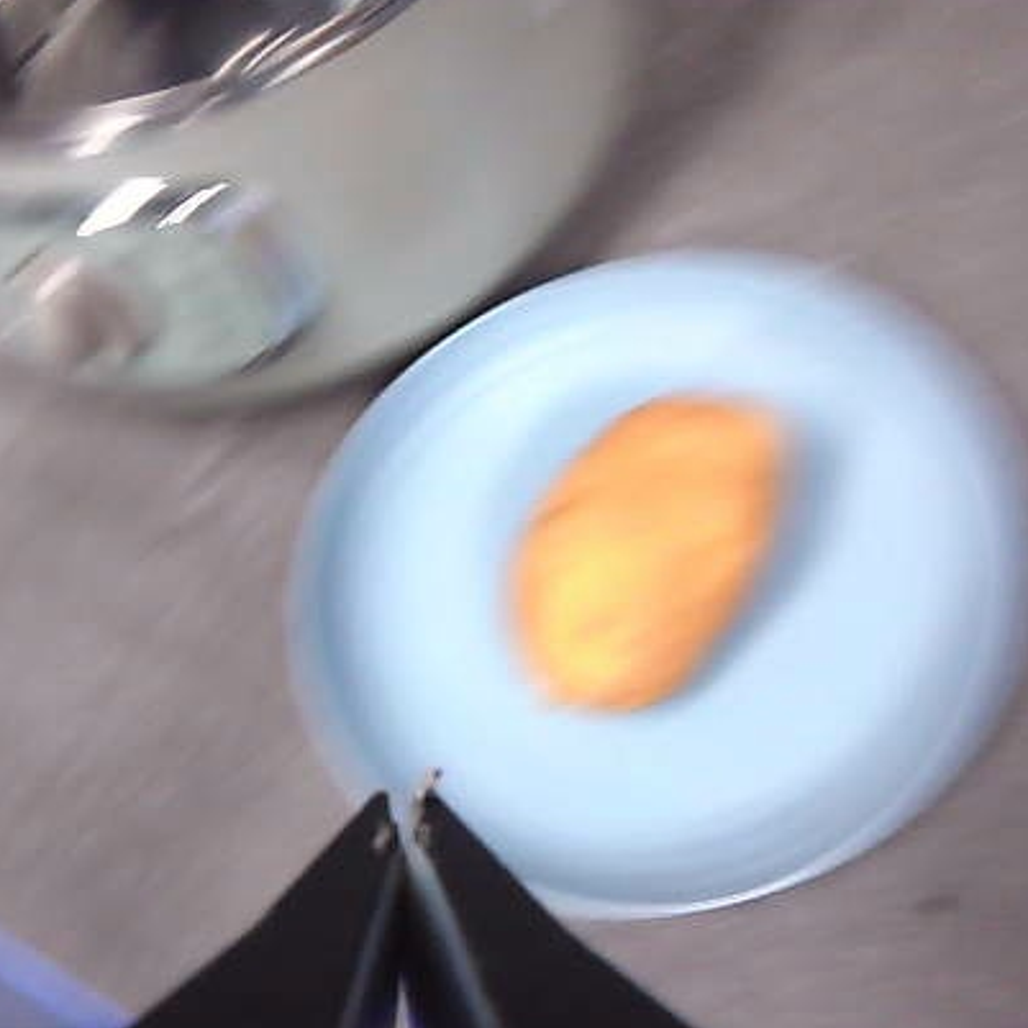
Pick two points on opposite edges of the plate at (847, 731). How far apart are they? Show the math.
Real span ≈ 20.2 cm
Opposite edges: (372, 406), (975, 750)
Span in the image = √((975 − 372)² + (750 − 406)²) = 694 px
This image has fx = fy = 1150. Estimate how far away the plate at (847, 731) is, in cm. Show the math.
Depth = focal length × real span / span in the image = 1150 × 20.2 / 694 = 33.5 cm
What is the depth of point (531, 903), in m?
0.103
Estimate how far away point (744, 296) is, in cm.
36.2
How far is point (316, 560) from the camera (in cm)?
36.2
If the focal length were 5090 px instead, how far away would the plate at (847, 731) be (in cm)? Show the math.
Depth = focal length × real span / span in the image = 5090 × 20.2 / 694 = 148.2 cm
